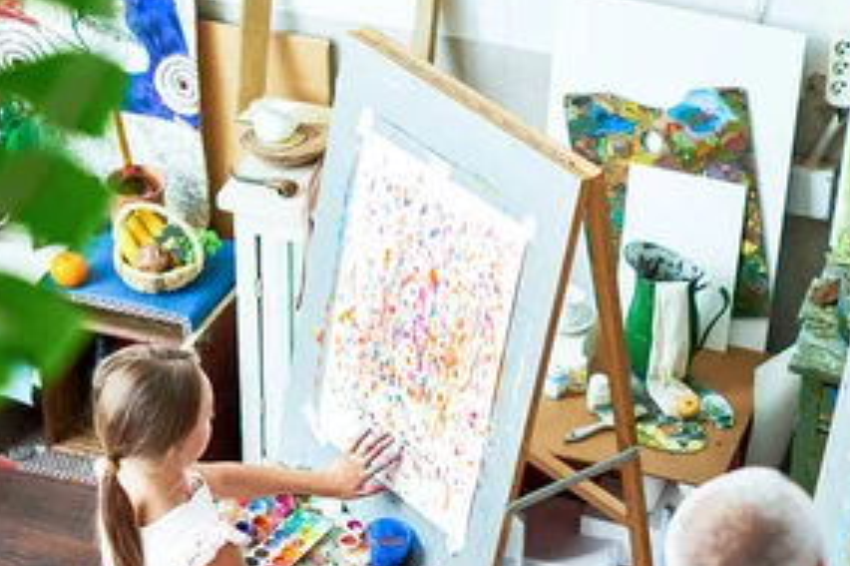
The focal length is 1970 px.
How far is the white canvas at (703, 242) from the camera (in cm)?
360.0
